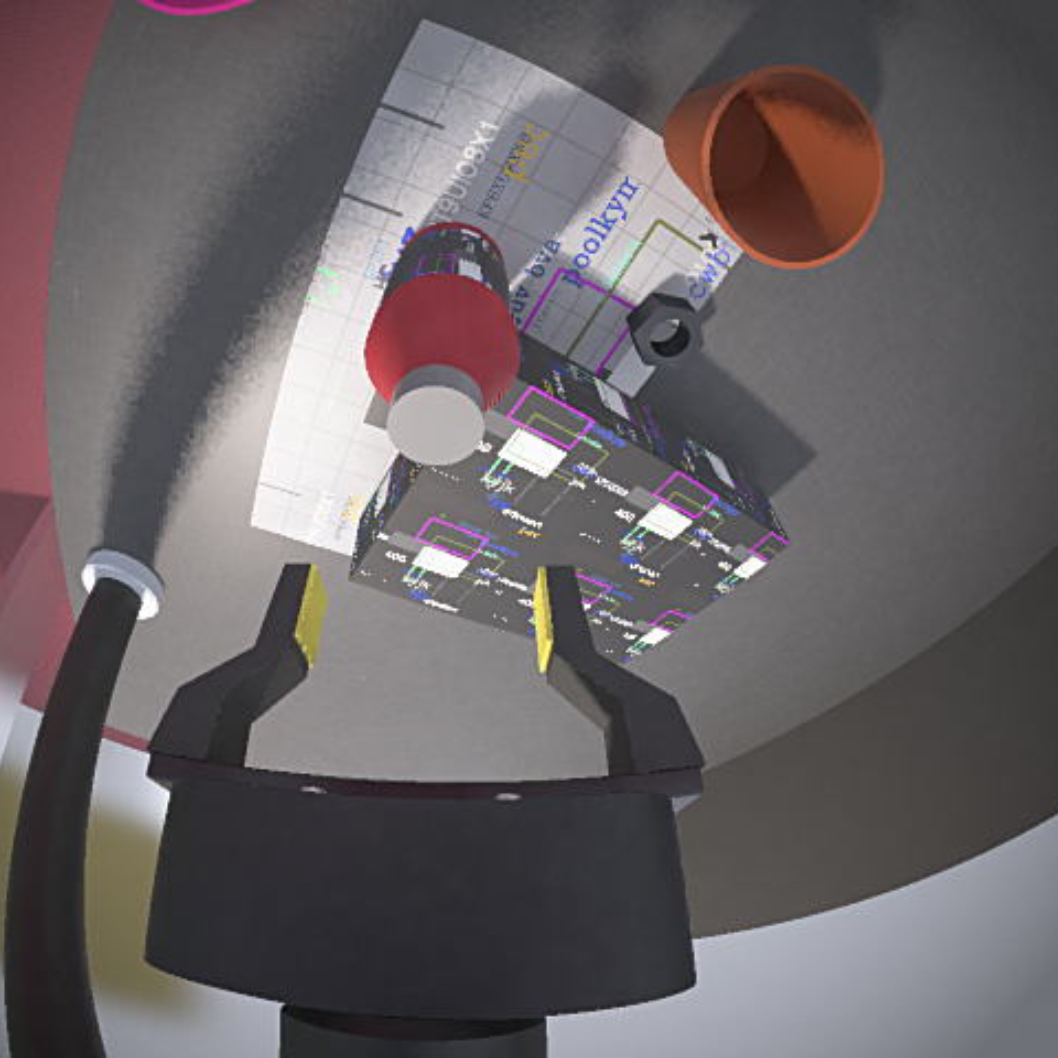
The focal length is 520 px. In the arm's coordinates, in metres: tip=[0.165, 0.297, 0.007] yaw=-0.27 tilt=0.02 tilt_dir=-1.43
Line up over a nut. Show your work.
Nut: at (673, 344)
Going straight down, the gripper lands at: (435, 460)
Gap right in the image ≈ 0.131 m
Gap up in the image ≈ -0.021 m, ignoring height (the point only appears above the landing spot because of the viewpoint)
Image right, in the arm's axes = (cos(yaw), sin(yaw)) = (cos(-0.27), sin(-0.27)) = (0.964, -0.267)
Image up, in the arm's axes = (-sin(yaw), cos(yaw)) = (0.267, 0.964)
Move = gap right * image right + gap up * image up = 0.131 * (0.964, -0.267) + (-0.021) * (0.267, 0.964) = (0.121, -0.055) m
Goal = tip + move = (0.165, 0.297) + (0.121, -0.055) = (0.286, 0.242) m
Length of the move = sqrt(0.121^2 + (-0.055)^2) = 0.133 m
Lined up before the move (within 0.02 m)? 0.133 >= 0.02, so no
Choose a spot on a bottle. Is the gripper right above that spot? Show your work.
Bottle: at (444, 342)
Going straight down, the gripper lands at: (435, 460)
Gap right in the image ≈ 0.002 m
Gap up in the image ≈ 0.030 m
Image right, in the arm's axes = (cos(yaw), sin(yaw)) = (cos(-0.27), sin(-0.27)) = (0.964, -0.267)
Image up, in the arm's axes = (-sin(yaw), cos(yaw)) = (0.267, 0.964)
Move = gap right * image right + gap up * image up = 0.002 * (0.964, -0.267) + 0.030 * (0.267, 0.964) = (0.010, 0.028) m
Goal = tip + move = (0.165, 0.297) + (0.010, 0.028) = (0.175, 0.325) m
Length of the move = sqrt(0.010^2 + 0.028^2) = 0.030 m
Lined up (within 0.02 m)? 0.030 >= 0.02, so no
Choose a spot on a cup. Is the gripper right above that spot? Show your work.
Cup: at (781, 162)
Going straight down, the gripper lands at: (435, 460)
Gap right in the image ≈ 0.165 m
Gap up in the image ≈ 0.102 m
Image right, in the arm's axes = (cos(yaw), sin(yaw)) = (cos(-0.27), sin(-0.27)) = (0.964, -0.267)
Image up, in the arm's axes = (-sin(yaw), cos(yaw)) = (0.267, 0.964)
Move = gap right * image right + gap up * image up = 0.165 * (0.964, -0.267) + 0.102 * (0.267, 0.964) = (0.186, 0.054) m
Goal = tip + move = (0.165, 0.297) + (0.186, 0.054) = (0.351, 0.351) m
Length of the move = sqrt(0.186^2 + 0.054^2) = 0.194 m
Lined up (within 0.02 m)? 0.194 >= 0.02, so no
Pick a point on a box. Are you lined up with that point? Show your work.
Box: at (569, 505)
Going straight down, the gripper lands at: (435, 460)
Gap right in the image ≈ 0.071 m
Gap up in the image ≈ -0.103 m
Image right, in the arm's axes = (cos(yaw), sin(yaw)) = (cos(-0.27), sin(-0.27)) = (0.964, -0.267)
Image up, in the arm's axes = (-sin(yaw), cos(yaw)) = (0.267, 0.964)
Move = gap right * image right + gap up * image up = 0.071 * (0.964, -0.267) + (-0.103) * (0.267, 0.964) = (0.041, -0.118) m
Goal = tip + move = (0.165, 0.297) + (0.041, -0.118) = (0.206, 0.179) m
Length of the move = sqrt(0.041^2 + (-0.118)^2) = 0.125 m
Lined up (within 0.02 m)? 0.125 >= 0.02, so no
